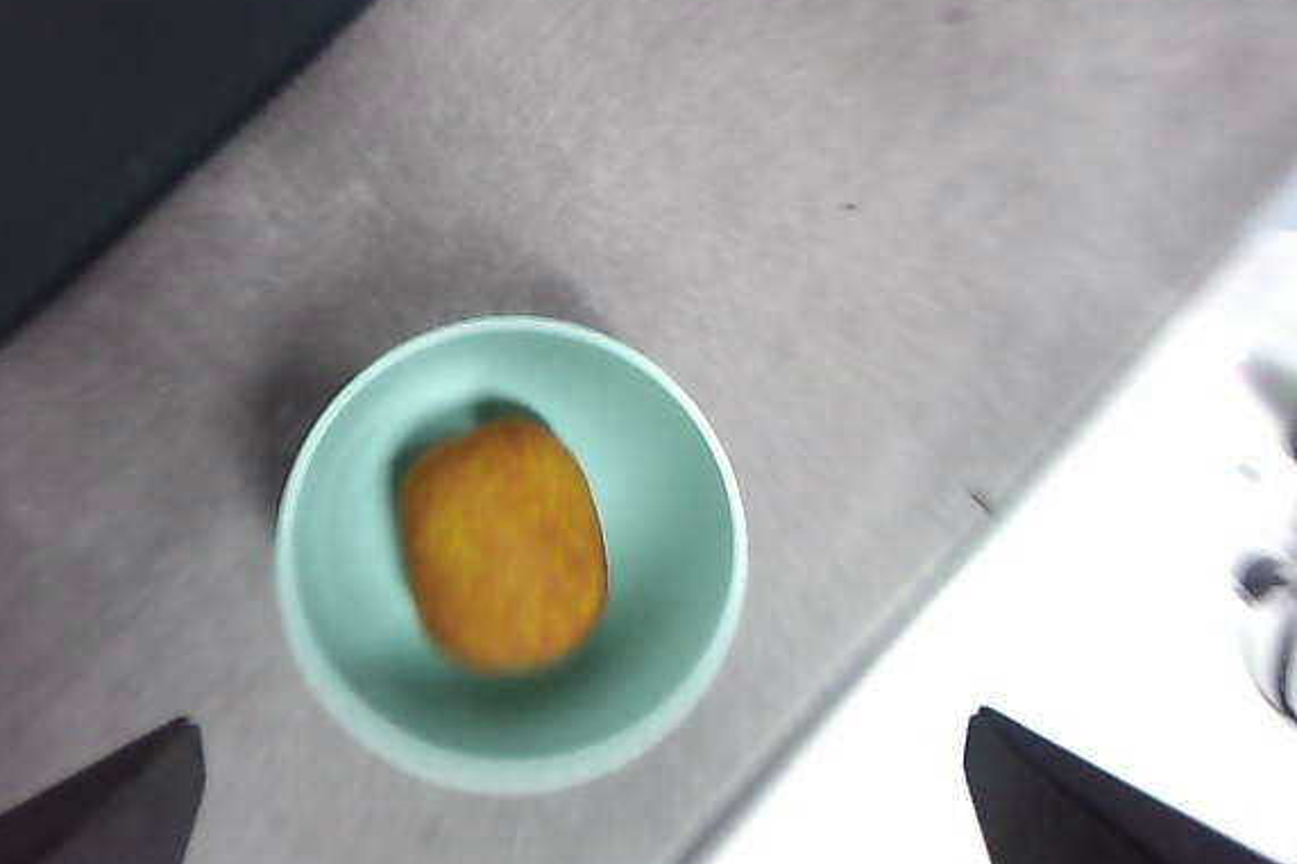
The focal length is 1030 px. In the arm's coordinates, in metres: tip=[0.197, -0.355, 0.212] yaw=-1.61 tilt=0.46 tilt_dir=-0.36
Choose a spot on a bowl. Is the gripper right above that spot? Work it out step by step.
Bowl: pixel (334, 629)
Spot straight below the gripper: (503, 647)
Gap right in the image ≈ -0.044 m
Gap up in the image ≈ 0.006 m
Image right, in the arm's axes = (cos(yaw), sin(yaw)) = (cos(-1.61), sin(-1.61)) = (-0.039, -0.999)
Image up, in the arm's axes = (-sin(yaw), cos(yaw)) = (0.999, -0.039)
Move = gap right × image right + gap up × image up = -0.044 × (-0.039, -0.999) + 0.006 × (0.999, -0.039) = (0.008, 0.044) m
New position = tip + move = (0.197, -0.355) + (0.008, 0.044) = (0.205, -0.311) m
Distance to move = √(0.008² + 0.044²) = 0.045 m
Lined up (within 0.02 m)? 0.045 ≥ 0.02, so no
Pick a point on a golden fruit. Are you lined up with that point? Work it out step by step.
Golden fruit: pixel (502, 543)
Spot straight below the gripper: (503, 647)
Gap right in the image ≈ 0.000 m
Gap up in the image ≈ 0.028 m
Image right, in the arm's axes = (cos(yaw), sin(yaw)) = (cos(-1.61), sin(-1.61)) = (-0.039, -0.999)
Image up, in the arm's axes = (-sin(yaw), cos(yaw)) = (0.999, -0.039)
Move = gap right × image right + gap up × image up = 0.000 × (-0.039, -0.999) + 0.028 × (0.999, -0.039) = (0.028, -0.001) m
New position = tip + move = (0.197, -0.355) + (0.028, -0.001) = (0.225, -0.356) m
Distance to move = √(0.028² + (-0.001)²) = 0.028 m
Lined up (within 0.02 m)? 0.028 ≥ 0.02, so no
